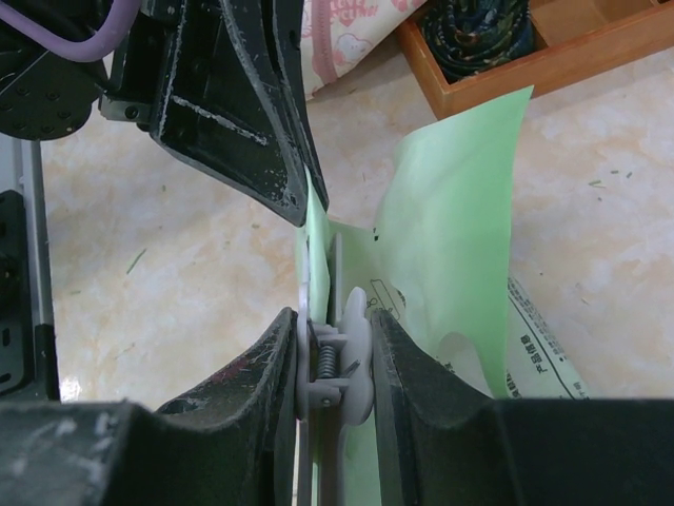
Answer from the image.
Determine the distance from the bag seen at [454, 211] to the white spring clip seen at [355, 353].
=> Around 0.080m, point to point.
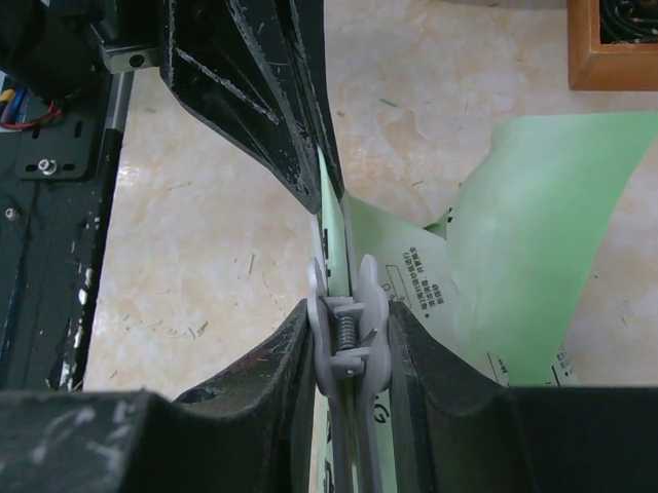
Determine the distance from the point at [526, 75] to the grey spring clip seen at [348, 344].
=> Around 0.298m, point to point.
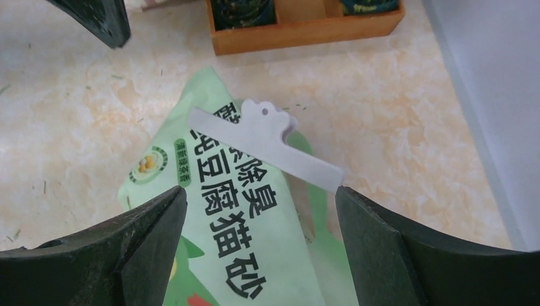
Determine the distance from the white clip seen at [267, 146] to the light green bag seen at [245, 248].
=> Around 0.081m, point to point.
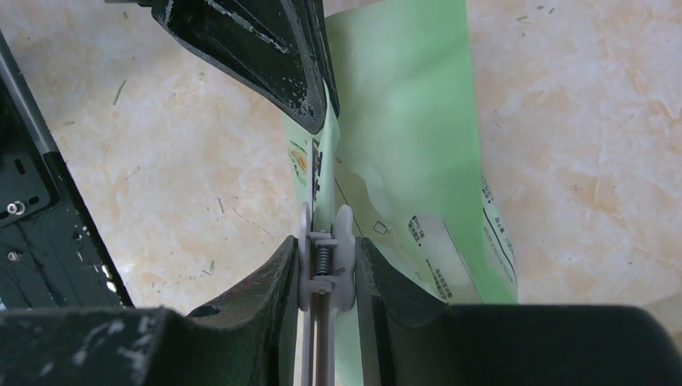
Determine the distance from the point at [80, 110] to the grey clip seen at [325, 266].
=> Around 0.335m, point to point.
